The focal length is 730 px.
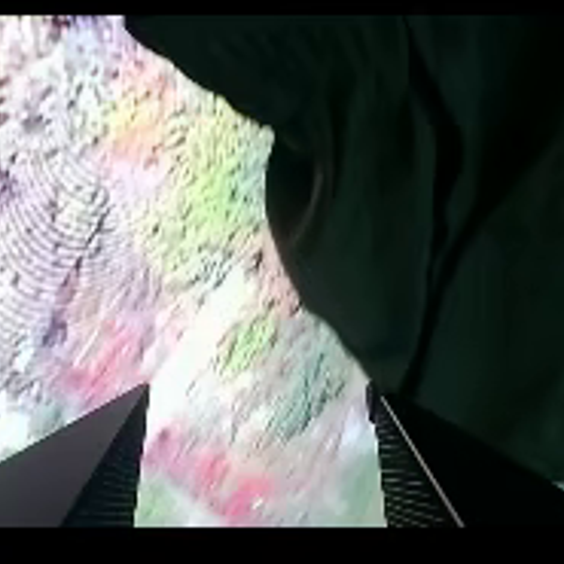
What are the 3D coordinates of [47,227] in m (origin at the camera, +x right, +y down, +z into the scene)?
(-0.063, -0.015, 0.194)

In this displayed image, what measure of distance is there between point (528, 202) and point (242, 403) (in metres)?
0.143

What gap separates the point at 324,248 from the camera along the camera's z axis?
0.866 ft

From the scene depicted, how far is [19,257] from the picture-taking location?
192 millimetres

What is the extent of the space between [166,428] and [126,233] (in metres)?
0.072

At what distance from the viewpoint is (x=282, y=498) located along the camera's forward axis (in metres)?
0.298

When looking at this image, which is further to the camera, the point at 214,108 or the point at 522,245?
the point at 522,245

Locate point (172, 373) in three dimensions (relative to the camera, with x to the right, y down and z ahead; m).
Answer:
(-0.036, 0.030, 0.239)

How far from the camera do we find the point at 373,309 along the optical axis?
0.285 m

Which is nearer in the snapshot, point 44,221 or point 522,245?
point 44,221

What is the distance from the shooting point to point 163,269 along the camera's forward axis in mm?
224

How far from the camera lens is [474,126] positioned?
0.281m

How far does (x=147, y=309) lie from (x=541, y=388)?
202 millimetres

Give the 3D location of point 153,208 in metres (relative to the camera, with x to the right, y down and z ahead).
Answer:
(-0.038, -0.022, 0.216)

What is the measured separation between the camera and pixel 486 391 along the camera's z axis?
333 mm

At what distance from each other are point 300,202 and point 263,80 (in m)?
0.045

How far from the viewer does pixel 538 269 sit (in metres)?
0.318

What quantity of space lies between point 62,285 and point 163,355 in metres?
0.045

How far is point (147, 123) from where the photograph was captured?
0.206 m

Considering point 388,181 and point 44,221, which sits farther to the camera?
point 388,181

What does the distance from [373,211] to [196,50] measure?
9.4 cm
